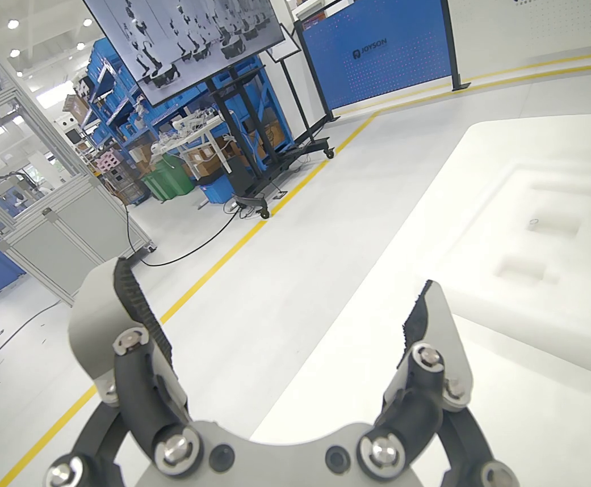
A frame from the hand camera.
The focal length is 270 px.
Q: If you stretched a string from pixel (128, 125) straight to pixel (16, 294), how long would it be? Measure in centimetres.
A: 327.2 cm
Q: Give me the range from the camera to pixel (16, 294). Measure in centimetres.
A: 380.4 cm
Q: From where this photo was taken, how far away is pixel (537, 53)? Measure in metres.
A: 2.287 m
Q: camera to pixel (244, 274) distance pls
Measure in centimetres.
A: 170.8 cm
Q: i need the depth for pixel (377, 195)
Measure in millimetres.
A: 1820 mm
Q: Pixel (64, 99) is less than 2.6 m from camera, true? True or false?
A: False
